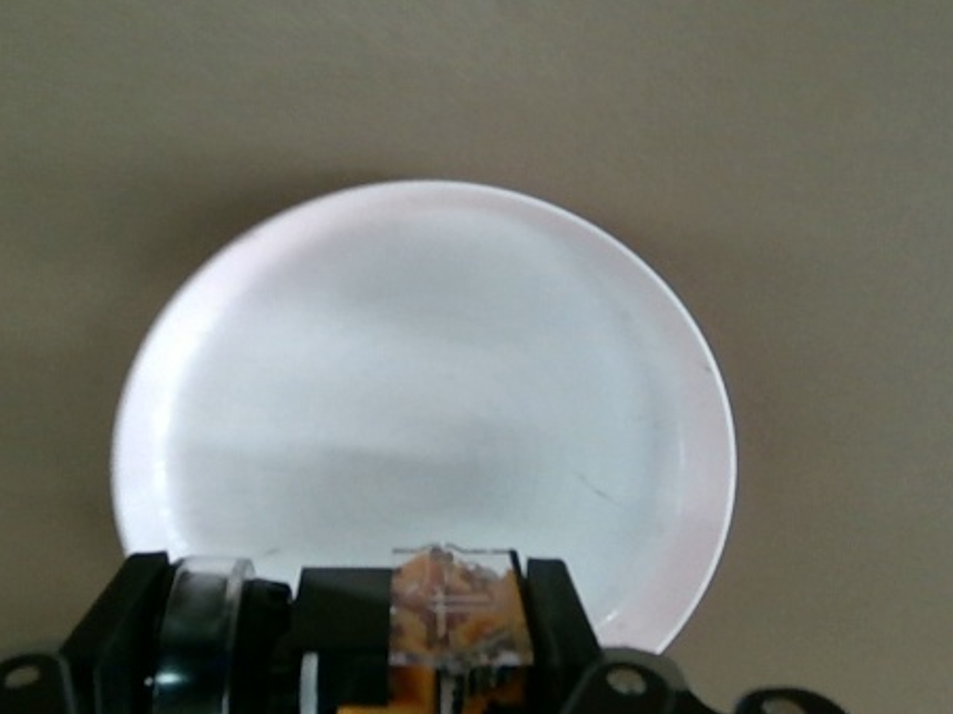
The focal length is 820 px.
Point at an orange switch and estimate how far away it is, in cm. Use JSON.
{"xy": [454, 632], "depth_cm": 13.3}
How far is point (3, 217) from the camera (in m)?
0.242
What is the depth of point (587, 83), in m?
0.235
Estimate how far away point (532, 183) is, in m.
0.241
